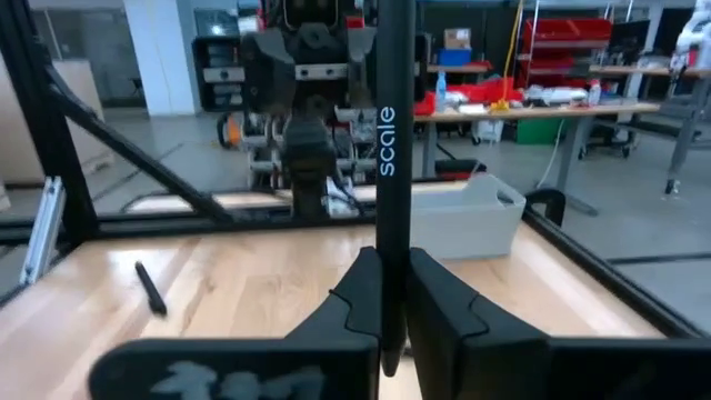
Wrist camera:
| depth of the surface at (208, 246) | 0.553 metres. |
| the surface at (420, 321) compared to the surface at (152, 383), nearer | The surface at (152, 383). |
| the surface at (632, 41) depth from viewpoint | 3.510 metres. |
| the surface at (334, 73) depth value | 0.286 metres. |
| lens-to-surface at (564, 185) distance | 2.903 metres. |
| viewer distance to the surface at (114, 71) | 4.993 metres. |
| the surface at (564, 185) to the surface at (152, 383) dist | 3.343 metres. |
